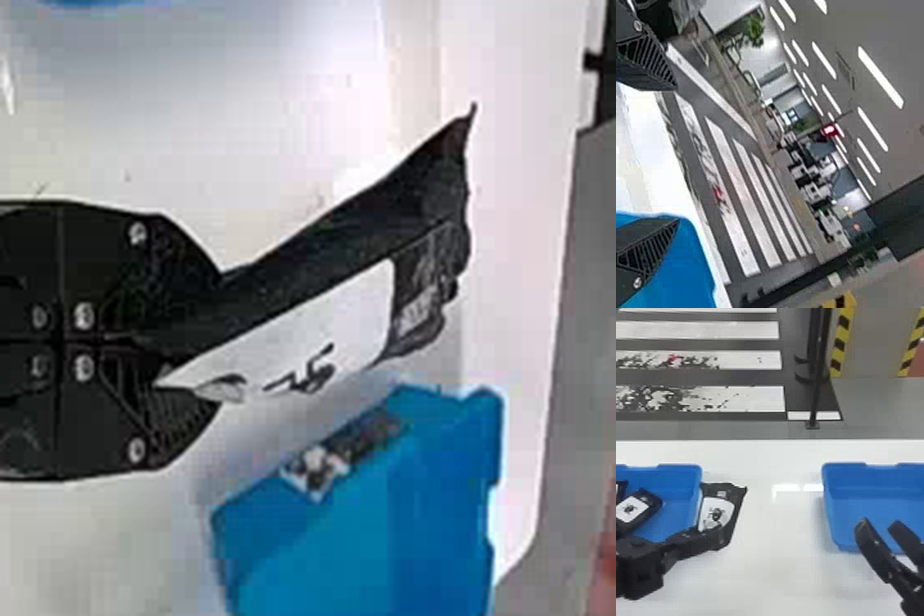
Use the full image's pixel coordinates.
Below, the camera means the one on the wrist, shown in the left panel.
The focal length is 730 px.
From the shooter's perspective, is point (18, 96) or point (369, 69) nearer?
point (18, 96)

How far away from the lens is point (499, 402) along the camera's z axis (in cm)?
52.6

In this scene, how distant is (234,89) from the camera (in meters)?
0.38

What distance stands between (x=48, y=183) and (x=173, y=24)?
0.09m

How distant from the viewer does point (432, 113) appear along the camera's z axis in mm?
467

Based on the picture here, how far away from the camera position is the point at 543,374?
0.72 m

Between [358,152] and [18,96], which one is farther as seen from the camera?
[358,152]

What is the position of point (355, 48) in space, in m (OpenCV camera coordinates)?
(0.027, -0.143, 0.409)

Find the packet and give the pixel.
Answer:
[321, 301]

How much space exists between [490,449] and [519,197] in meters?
0.20

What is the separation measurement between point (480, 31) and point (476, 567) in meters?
0.46

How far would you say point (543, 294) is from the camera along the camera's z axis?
0.65m

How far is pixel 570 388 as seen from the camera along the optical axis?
2.63 meters

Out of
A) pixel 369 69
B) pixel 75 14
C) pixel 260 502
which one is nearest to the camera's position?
pixel 75 14

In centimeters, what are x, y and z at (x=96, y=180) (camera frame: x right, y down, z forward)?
(-9.3, -5.7, 35.7)

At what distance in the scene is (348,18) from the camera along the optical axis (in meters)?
0.40

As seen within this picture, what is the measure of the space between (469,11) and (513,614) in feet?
11.01

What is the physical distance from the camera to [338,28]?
398 millimetres
